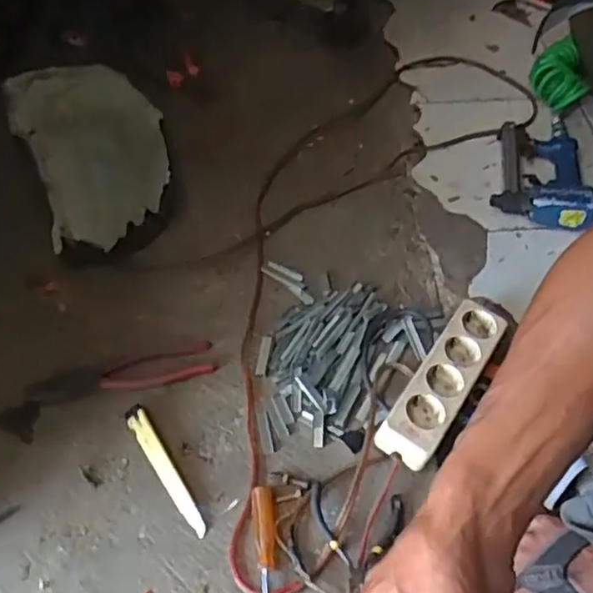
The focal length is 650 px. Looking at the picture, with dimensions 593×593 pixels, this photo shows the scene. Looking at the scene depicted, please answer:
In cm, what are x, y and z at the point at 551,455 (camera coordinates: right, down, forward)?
(14.2, 8.9, 35.4)

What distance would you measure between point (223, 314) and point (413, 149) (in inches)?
16.19

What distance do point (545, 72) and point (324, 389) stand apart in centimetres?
69.7

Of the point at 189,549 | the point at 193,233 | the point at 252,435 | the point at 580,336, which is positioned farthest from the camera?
the point at 193,233

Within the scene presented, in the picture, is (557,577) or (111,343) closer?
(557,577)

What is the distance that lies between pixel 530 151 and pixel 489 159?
0.060 metres

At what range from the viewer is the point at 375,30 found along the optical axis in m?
1.242

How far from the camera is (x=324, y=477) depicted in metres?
0.634

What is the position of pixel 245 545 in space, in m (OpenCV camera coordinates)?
(-0.047, 0.231, 0.591)

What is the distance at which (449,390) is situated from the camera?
662 millimetres

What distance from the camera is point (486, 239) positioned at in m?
0.849

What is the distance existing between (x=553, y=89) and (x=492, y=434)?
2.762 feet

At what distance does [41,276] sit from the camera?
0.798 metres

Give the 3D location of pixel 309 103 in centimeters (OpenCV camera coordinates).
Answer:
(2.5, -35.2, 121.8)

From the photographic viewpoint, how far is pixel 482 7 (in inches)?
51.37

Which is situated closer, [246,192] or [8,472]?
[8,472]

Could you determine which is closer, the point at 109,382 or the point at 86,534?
the point at 86,534

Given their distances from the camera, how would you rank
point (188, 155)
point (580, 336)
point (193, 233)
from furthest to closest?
1. point (188, 155)
2. point (193, 233)
3. point (580, 336)

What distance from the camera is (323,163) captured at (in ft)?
3.184

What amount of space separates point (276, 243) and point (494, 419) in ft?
1.746

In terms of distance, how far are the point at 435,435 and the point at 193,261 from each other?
1.233 ft

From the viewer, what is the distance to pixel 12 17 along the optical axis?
1.328 meters

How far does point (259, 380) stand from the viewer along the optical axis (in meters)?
0.716
